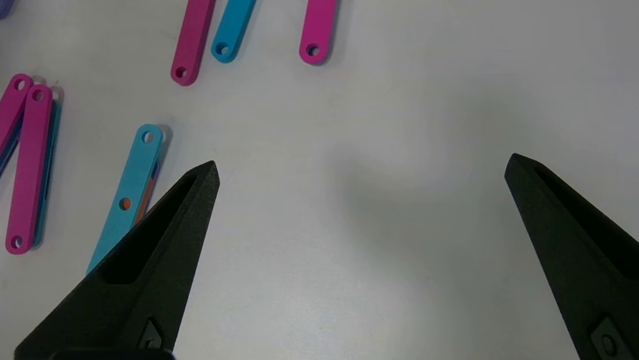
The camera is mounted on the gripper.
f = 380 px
Give me the depth of the surface at column 24, row 247. Tell me briefly. Estimated at 0.277 m.
Calculate the distance from the surface at column 306, row 227 to the surface at column 377, row 184. Tell me briefly. ~0.055 m
I need to know which is nearer the camera, the surface at column 591, row 60 or the surface at column 2, row 270. Answer in a sentence. The nearer one is the surface at column 591, row 60.
Can you measure the surface at column 591, row 60 to the surface at column 138, row 207? Tell me briefly. 0.322 m
If I'm looking through this camera, how far away is the surface at column 377, row 184? Answer in a sentence. I'd say 0.249 m.
Range to the surface at column 138, row 207? Tell me briefly. Close to 0.267 m.
